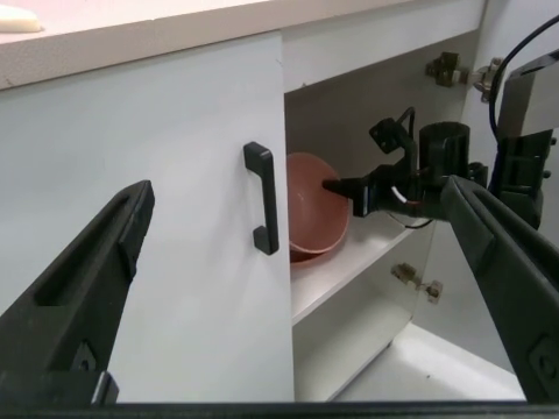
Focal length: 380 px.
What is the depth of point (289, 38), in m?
0.288
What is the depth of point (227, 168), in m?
0.290
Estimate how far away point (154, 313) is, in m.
0.287
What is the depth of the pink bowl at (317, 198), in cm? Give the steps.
Physical size ≈ 14.8 cm
Edge pixels: (316, 158), (320, 253)
Size in the image = sqrt((320 - 316)^2 + (253 - 158)^2) = 95 px
Distance = focal length * physical size / size in the image = 380 * 14.8 / 95 = 59.2 cm
